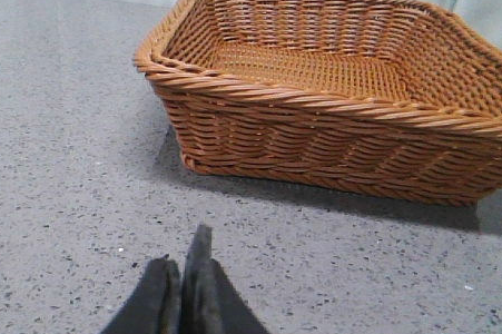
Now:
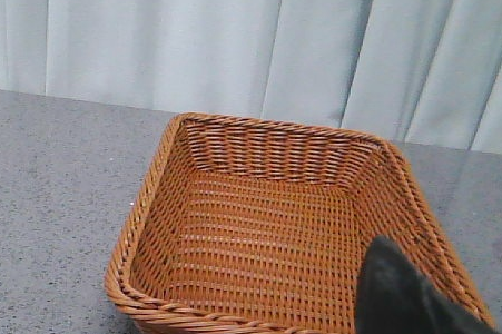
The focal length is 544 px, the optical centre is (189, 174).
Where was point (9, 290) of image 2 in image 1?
[21, 113]
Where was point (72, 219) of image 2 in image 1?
[89, 72]
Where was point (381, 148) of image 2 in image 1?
[428, 11]
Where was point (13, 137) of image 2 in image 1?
[23, 17]
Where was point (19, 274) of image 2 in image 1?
[32, 105]
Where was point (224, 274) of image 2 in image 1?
hidden
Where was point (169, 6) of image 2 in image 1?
out of view
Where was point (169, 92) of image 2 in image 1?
out of view
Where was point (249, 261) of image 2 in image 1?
hidden
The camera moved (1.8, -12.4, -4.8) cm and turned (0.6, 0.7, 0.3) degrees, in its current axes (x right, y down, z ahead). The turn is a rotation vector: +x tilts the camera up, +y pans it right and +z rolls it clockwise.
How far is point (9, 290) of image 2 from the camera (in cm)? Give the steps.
In image 1: (21, 113)
Lens distortion: small
With the camera's turn undone = (21, 113) rotated by (-0.6, -0.7, -0.3) degrees = (14, 119)
Parallax in y = 119 − 290 = -171 px
Pixels from centre = 119 − 174 = -55 px
Depth = (focal length × move down − pixels from centre × move ahead) / parallax = (544 × (-12.4) − (-55) × (-4.8)) / (-171) = (-6745.6 − 264) / (-171) = -7009.6 / (-171) = 41.0 cm
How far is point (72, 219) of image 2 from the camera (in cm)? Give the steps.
In image 1: (89, 72)
Lens distortion: small
With the camera's turn undone = (89, 72) rotated by (-0.6, -0.7, -0.3) degrees = (82, 78)
Parallax in y = 78 − 219 = -141 px
Pixels from centre = 78 − 174 = -96 px
Depth = (focal length × move down − pixels from centre × move ahead) / parallax = (544 × (-12.4) − (-96) × (-4.8)) / (-141) = (-6745.6 − 460.8) / (-141) = -7206.4 / (-141) = 51.1 cm
